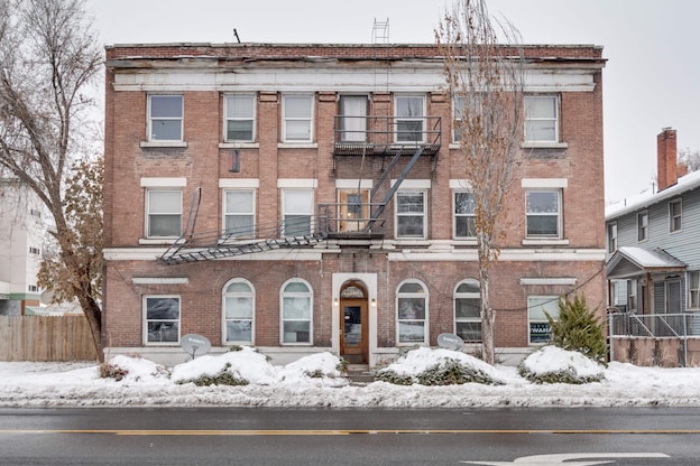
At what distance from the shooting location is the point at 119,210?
76.6 feet

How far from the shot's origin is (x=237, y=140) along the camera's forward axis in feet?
77.7

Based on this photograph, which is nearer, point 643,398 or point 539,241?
point 643,398

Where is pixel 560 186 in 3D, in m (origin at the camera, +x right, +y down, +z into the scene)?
(6.93, -1.53, 23.51)

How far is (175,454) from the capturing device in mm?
9721

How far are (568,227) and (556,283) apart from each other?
1882 mm

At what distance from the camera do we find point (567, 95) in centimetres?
2364

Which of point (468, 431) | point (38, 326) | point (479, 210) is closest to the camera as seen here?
point (468, 431)

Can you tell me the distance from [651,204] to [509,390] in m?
17.6

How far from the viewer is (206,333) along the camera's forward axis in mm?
23081

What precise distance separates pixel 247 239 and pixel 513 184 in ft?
29.2

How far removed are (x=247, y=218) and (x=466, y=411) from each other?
11.5m

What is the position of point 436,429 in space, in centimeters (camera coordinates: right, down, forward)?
(145, 327, 1187)

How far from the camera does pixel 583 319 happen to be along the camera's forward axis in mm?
20439

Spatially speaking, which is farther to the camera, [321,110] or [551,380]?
[321,110]

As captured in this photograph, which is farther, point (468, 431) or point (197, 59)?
point (197, 59)

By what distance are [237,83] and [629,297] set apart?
21769 millimetres

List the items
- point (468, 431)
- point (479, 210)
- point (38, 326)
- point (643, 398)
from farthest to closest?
point (38, 326)
point (479, 210)
point (643, 398)
point (468, 431)

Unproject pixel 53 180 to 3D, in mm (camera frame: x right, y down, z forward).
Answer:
(-10363, -1822, 24936)

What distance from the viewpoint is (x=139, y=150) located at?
2353 cm

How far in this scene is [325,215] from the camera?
75.5ft

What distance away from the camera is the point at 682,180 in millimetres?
30264

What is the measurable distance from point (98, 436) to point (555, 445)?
7029 millimetres
